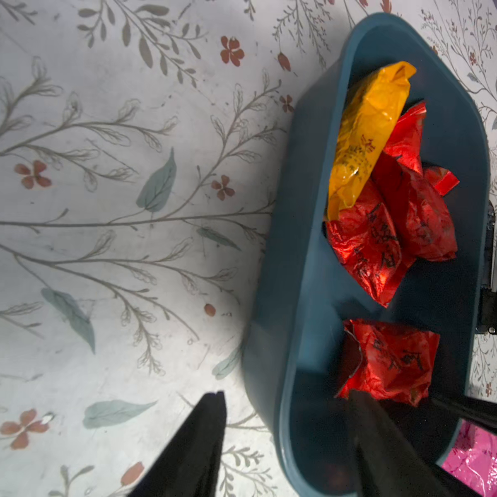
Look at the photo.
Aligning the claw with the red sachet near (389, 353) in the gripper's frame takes 7.5 cm right and 6.2 cm down.
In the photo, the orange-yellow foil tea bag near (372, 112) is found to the right of the gripper.
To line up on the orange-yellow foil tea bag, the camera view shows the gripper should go up.
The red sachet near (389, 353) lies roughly 12.8 cm from the fingertips.
